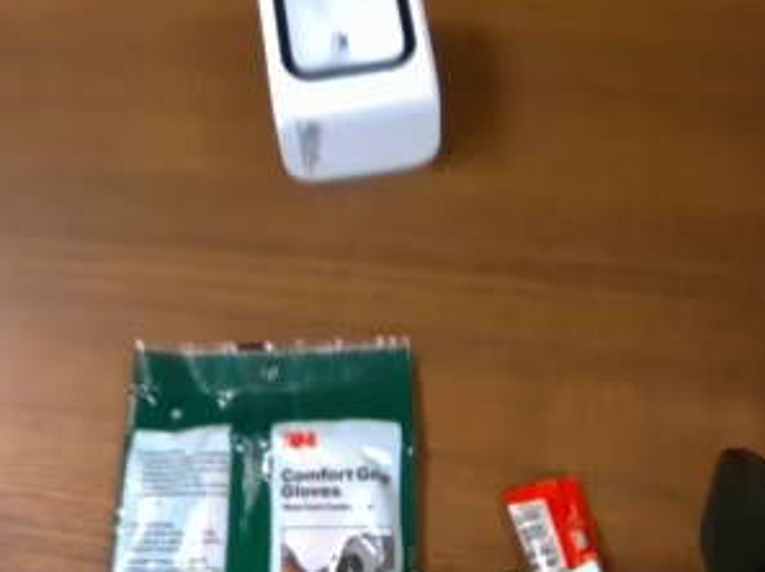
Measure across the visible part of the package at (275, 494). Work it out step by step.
Actual size ≈ 13.8 cm
Edges: (119, 494), (413, 494)
Size in pixels = 413 − 119 = 294 px
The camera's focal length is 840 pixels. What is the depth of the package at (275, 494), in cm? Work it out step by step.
Depth = focal length × actual size ÷ size in pixels = 840 × 13.8 ÷ 294 = 39.4 cm
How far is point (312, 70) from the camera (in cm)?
45.0
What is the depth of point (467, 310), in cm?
43.0
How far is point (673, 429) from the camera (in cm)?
38.5
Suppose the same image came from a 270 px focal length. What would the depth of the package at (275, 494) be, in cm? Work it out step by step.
Depth = focal length × actual size ÷ size in pixels = 270 × 13.8 ÷ 294 = 12.7 cm
